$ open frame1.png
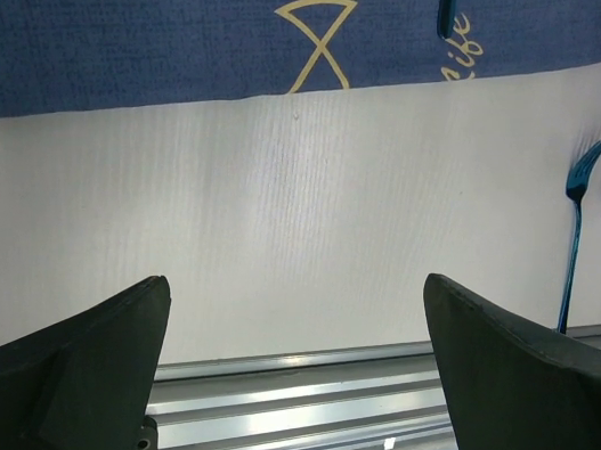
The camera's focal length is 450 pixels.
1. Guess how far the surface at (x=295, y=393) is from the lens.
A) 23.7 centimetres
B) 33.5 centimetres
B)
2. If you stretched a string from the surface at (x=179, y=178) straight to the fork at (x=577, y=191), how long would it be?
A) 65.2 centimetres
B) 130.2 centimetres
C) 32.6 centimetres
C)
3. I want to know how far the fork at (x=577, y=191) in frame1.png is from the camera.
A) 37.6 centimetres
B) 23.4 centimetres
A)
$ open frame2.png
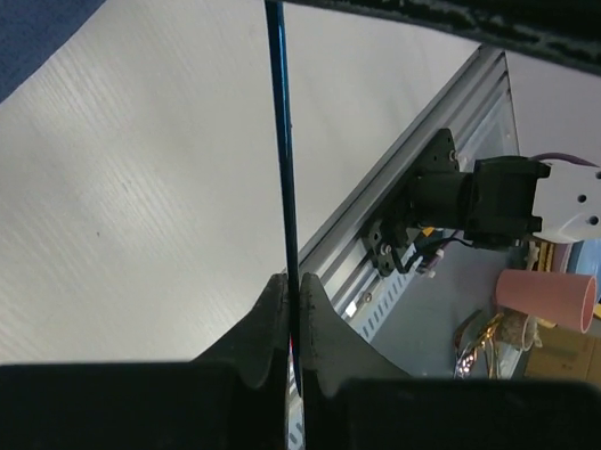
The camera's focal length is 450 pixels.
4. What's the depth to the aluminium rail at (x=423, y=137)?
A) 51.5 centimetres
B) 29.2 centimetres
A)
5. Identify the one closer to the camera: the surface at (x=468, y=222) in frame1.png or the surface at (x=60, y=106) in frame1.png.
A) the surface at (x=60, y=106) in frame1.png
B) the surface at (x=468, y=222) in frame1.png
A)
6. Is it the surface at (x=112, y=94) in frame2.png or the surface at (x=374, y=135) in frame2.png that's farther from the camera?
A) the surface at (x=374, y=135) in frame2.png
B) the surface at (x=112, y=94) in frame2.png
A)
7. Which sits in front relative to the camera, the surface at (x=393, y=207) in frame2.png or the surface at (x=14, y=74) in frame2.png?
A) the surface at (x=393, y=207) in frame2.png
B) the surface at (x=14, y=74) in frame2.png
B)
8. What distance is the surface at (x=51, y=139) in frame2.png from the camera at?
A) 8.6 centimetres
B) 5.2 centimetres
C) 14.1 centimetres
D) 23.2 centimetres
D)
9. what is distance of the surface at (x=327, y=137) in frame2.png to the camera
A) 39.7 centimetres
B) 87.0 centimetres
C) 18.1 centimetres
A)
